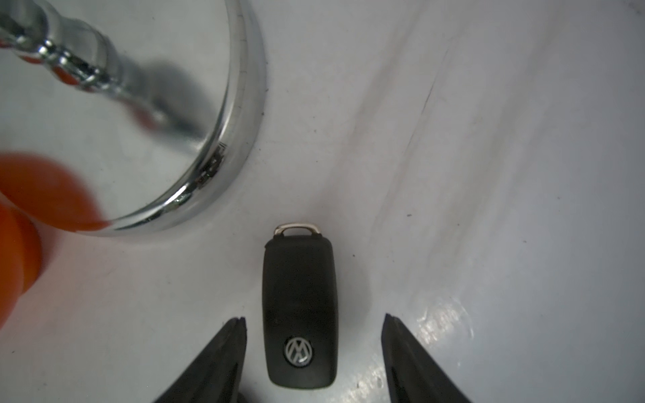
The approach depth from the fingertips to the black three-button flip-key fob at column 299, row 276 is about 1.3 cm.
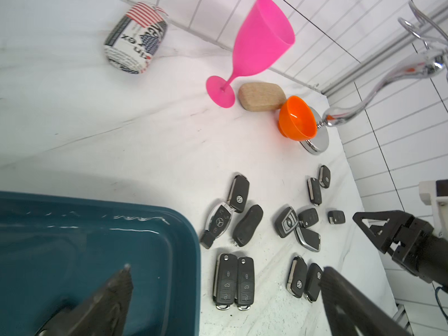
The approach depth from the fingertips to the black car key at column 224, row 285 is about 10.9 cm.
